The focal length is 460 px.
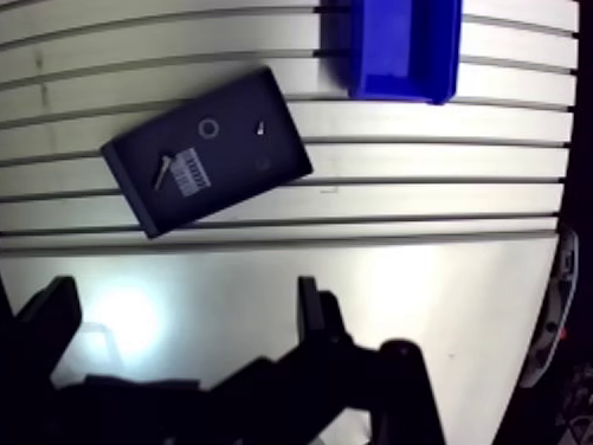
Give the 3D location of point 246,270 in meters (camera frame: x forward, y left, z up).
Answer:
(0.561, 0.062, -0.060)

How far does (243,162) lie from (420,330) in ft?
1.111

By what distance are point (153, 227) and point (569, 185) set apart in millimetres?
1604

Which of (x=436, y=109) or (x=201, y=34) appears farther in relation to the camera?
(x=436, y=109)

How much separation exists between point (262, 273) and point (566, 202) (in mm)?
1494

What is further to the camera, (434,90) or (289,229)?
(289,229)

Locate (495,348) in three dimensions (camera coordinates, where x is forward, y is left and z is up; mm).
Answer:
(637, -311, -192)

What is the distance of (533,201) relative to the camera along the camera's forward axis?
560 mm

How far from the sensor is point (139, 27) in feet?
1.474

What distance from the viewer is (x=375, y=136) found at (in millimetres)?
521

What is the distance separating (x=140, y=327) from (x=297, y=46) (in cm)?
41.5

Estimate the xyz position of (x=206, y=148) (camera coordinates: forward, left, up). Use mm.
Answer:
(503, 101, 84)

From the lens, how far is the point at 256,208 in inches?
21.35

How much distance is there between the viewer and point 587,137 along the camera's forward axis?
145.9 centimetres

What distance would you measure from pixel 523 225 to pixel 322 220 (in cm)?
28.5

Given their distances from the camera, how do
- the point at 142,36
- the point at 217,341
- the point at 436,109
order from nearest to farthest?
the point at 142,36
the point at 436,109
the point at 217,341

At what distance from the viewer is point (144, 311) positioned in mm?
576

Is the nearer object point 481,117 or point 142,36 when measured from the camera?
point 142,36

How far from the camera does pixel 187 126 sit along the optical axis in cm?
49.2

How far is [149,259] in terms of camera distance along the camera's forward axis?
1.798ft

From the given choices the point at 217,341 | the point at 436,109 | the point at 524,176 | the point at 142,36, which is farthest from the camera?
the point at 217,341

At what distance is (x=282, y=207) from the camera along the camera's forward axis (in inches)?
21.42

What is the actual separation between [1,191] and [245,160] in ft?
1.089
